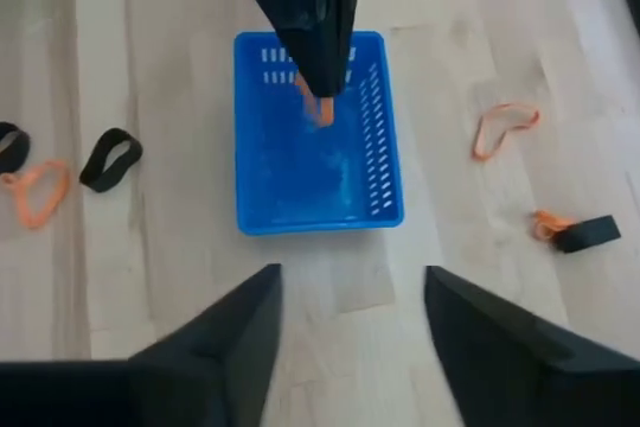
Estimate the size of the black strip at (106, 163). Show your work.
Actual span ≈ 5.1 cm
Edges: (87, 185), (131, 135)
Apparent span = √((131 − 87)² + (185 − 135)²) = 67 px
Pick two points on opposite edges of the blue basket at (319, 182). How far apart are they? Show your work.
Actual span ≈ 11.2 cm
Edges: (236, 134), (394, 132)
Apparent span = √((394 − 236)² + (134 − 132)²) = 158 px
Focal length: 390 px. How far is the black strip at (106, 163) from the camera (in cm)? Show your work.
Depth = focal length × actual span ÷ apparent span = 390 × 5.1 ÷ 67 = 29.7 cm
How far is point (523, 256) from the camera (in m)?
0.324
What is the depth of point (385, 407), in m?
0.290
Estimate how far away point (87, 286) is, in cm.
29.2
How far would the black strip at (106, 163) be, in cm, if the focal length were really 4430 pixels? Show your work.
Depth = focal length × actual span ÷ apparent span = 4430 × 5.1 ÷ 67 = 337.2 cm
